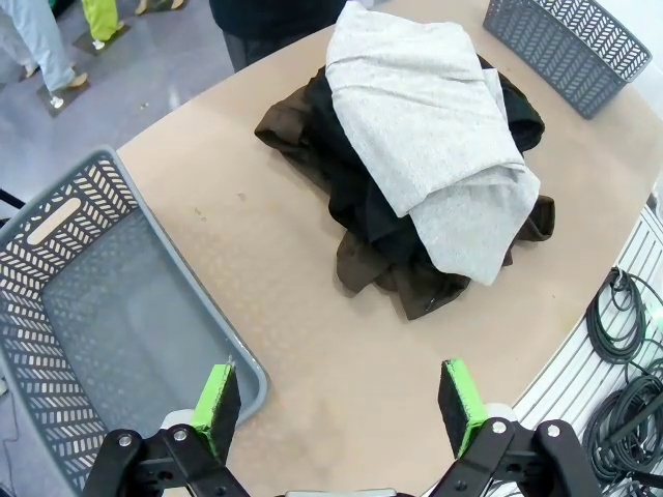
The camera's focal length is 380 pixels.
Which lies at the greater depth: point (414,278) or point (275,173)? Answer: Point (275,173)
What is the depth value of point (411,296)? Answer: Roughly 391 mm
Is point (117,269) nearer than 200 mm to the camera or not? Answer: Nope
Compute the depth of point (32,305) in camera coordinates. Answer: Roughly 361 mm
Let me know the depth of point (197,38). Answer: Roughly 1739 mm
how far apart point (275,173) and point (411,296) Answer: Roughly 227 mm
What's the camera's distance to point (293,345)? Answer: Roughly 399 mm
